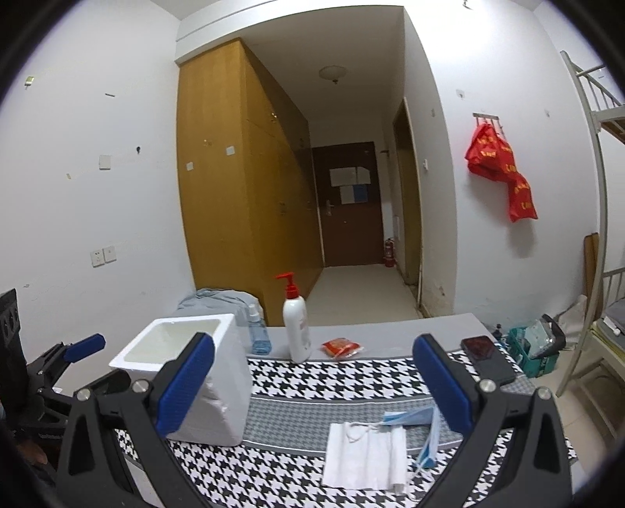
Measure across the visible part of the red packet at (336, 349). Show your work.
True size ≈ 7.6 cm
Endpoints: (324, 353), (357, 343)
Apparent size = sqrt((357 - 324)^2 + (353 - 343)^2) = 34 px
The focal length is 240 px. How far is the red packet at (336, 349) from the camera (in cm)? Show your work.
Depth = focal length * true size / apparent size = 240 * 7.6 / 34 = 53.6 cm
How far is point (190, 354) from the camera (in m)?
0.087
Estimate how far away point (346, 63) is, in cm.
176.5
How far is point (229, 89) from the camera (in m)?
1.294
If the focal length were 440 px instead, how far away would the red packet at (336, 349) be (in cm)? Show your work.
Depth = focal length * true size / apparent size = 440 * 7.6 / 34 = 98.4 cm
